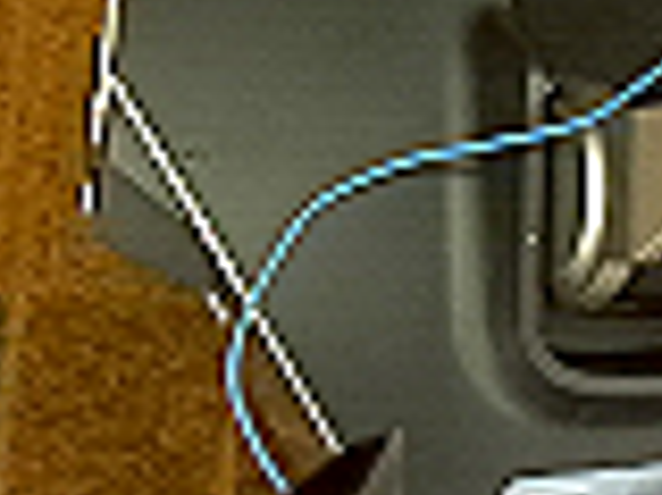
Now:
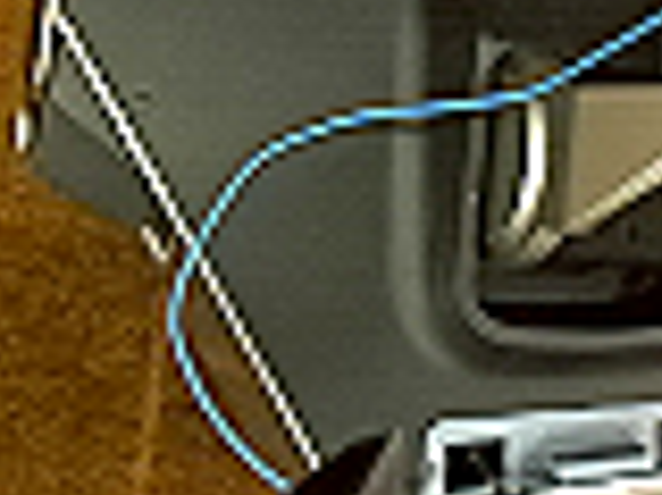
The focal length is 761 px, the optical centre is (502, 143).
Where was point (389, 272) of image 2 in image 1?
[451, 321]
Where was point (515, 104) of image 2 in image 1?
[570, 134]
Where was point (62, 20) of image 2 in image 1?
[121, 89]
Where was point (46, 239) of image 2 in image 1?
[122, 313]
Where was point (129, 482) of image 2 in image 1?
out of view
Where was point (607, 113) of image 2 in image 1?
out of view
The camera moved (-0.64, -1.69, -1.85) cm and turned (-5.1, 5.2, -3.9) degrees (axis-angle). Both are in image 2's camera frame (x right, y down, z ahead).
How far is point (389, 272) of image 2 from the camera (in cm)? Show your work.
Same point in image 1: (451, 321)
Lens distortion: small
Corrected for the turn = (451, 321) rotated by (5.1, -5.2, 3.9) degrees = (373, 246)
Shift in y = 246 - 272 = -26 px
Pixels from centre = 246 - 143 = 103 px
Depth = (focal length * move down - pixels from centre * move ahead) / shift = (761 * (-1.69) - 103 * (-1.85)) / (-26) = (-1286.09 - (-190.55)) / (-26) = -1095.54 / (-26) = 42.1 cm
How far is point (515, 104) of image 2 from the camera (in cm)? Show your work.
Same point in image 1: (570, 134)
Lens distortion: small
Corrected for the turn = (570, 134) rotated by (5.1, -5.2, 3.9) degrees = (504, 68)
Shift in y = 68 - 104 = -36 px
Pixels from centre = 68 - 143 = -75 px
Depth = (focal length * move down - pixels from centre * move ahead) / shift = (761 * (-1.69) - (-75) * (-1.85)) / (-36) = (-1286.09 - 138.75) / (-36) = -1424.84 / (-36) = 39.6 cm
